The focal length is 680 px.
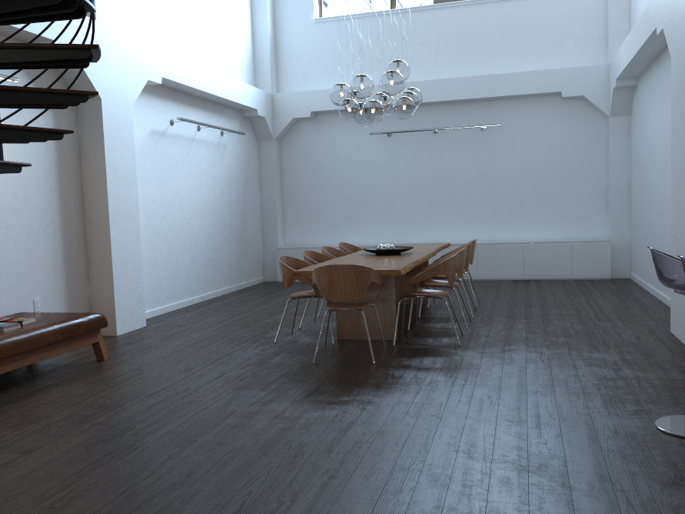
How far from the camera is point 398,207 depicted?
1203cm

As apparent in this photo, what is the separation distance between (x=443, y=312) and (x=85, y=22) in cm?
506

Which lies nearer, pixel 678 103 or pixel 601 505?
pixel 601 505

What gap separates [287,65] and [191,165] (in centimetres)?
354

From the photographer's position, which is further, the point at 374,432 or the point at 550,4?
the point at 550,4

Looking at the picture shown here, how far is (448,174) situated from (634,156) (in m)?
2.93

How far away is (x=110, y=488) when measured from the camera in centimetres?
324

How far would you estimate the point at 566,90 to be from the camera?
35.7 ft

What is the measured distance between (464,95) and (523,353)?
256 inches

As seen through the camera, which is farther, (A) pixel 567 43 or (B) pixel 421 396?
(A) pixel 567 43

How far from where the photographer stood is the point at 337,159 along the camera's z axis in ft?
40.1

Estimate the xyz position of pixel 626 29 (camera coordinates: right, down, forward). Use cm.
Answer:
(436, -349, 1061)

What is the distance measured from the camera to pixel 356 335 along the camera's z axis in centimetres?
668

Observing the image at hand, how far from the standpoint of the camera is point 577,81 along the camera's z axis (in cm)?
1085

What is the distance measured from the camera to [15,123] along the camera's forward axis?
6367 mm

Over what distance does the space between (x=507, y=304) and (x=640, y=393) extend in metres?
4.11

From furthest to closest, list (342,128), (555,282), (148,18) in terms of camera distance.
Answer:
(342,128) > (555,282) > (148,18)

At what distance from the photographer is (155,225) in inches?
346

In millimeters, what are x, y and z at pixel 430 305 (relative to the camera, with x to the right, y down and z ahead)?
(1128, 619, 8797)

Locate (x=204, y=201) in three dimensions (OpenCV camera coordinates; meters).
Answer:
(-2.06, -0.82, 10.17)

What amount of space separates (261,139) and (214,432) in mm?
8817

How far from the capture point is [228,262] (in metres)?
10.9

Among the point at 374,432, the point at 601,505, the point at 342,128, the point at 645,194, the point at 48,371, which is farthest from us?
the point at 342,128
